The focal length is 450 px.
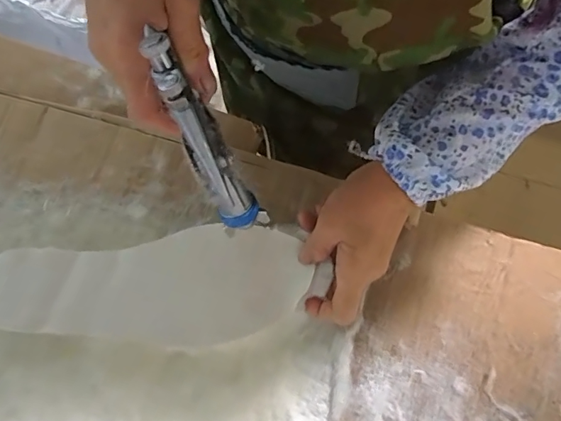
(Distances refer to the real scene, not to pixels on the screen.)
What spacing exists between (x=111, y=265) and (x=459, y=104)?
0.948 feet

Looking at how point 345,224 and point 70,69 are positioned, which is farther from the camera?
point 70,69

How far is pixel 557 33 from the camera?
26.8 centimetres

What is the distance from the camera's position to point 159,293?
0.368m

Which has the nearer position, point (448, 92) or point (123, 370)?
point (448, 92)

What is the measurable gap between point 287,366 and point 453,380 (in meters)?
0.144

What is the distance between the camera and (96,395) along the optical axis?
358 millimetres

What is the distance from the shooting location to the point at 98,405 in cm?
35.7

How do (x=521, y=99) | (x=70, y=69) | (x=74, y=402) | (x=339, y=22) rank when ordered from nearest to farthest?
(x=339, y=22), (x=521, y=99), (x=74, y=402), (x=70, y=69)

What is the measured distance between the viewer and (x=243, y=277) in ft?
1.228

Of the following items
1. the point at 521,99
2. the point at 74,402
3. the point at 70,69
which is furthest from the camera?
the point at 70,69

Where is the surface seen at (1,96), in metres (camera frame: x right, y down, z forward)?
(-0.275, -0.112, 0.435)

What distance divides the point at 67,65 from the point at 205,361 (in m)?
0.337

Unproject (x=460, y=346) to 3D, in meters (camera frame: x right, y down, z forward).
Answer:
(0.156, 0.118, 0.393)

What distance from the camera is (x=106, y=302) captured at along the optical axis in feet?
1.193

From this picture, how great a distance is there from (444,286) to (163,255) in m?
0.247

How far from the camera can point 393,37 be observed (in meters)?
0.246

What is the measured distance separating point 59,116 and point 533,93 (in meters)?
0.395

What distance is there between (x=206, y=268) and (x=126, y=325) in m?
0.078

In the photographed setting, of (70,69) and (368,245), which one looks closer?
(368,245)

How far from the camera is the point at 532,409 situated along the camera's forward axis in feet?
1.247

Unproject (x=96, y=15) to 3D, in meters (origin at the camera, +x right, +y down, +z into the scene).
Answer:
(-0.100, -0.105, 0.239)

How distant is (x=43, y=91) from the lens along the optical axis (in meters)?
0.454
